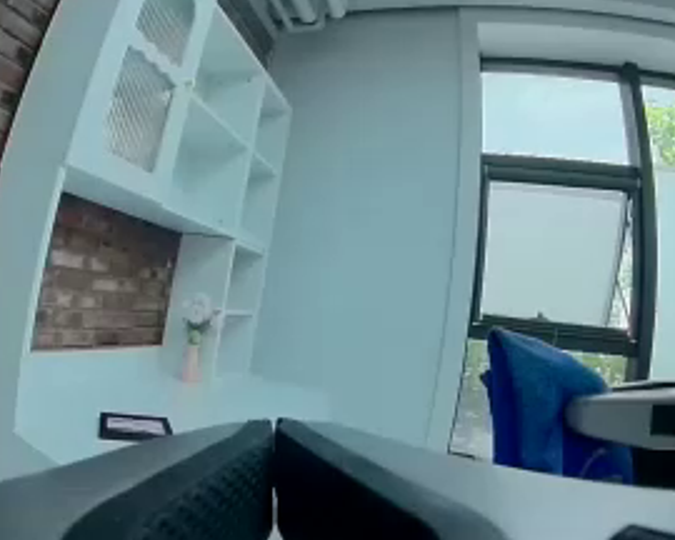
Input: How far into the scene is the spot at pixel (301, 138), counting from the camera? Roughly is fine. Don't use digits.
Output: one hundred eighty-five centimetres
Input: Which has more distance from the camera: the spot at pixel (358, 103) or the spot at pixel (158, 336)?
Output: the spot at pixel (358, 103)
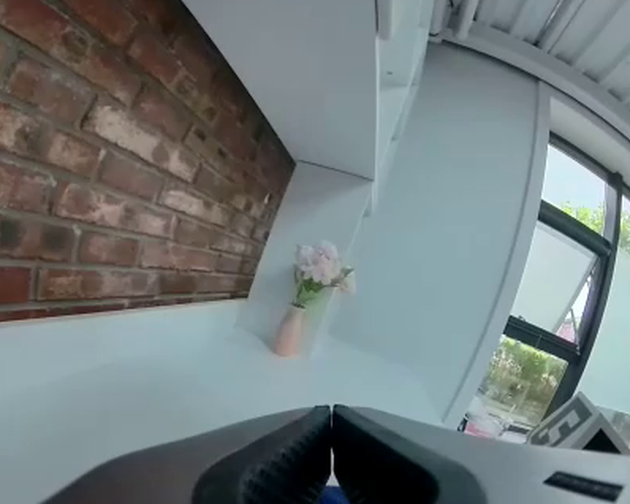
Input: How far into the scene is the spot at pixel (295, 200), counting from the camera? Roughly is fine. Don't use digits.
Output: sixty-seven centimetres
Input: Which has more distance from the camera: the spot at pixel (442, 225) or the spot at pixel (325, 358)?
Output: the spot at pixel (442, 225)
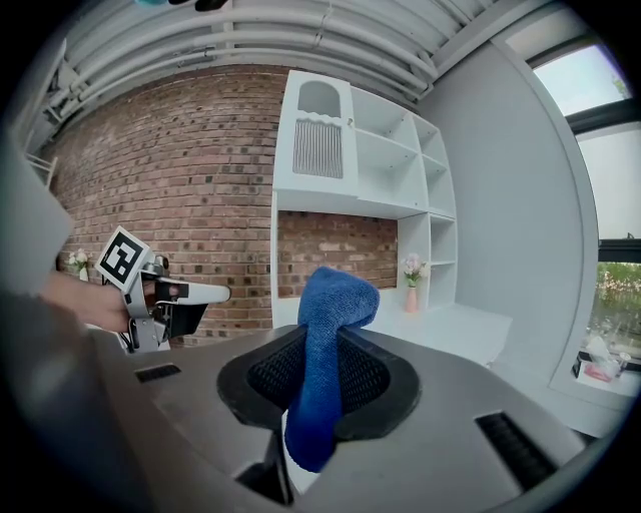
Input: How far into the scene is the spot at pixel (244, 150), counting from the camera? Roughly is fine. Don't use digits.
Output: seventy-one centimetres
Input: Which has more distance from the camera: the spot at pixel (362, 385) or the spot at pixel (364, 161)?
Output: the spot at pixel (364, 161)
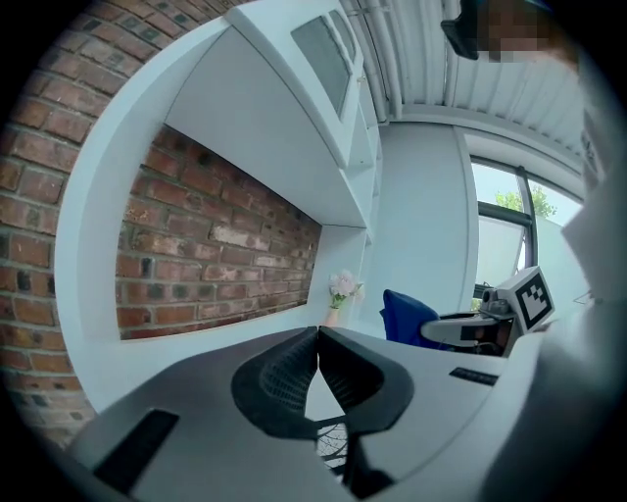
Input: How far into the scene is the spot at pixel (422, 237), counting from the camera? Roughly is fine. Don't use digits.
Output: one hundred centimetres
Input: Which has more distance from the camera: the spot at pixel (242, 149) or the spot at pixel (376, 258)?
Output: the spot at pixel (376, 258)
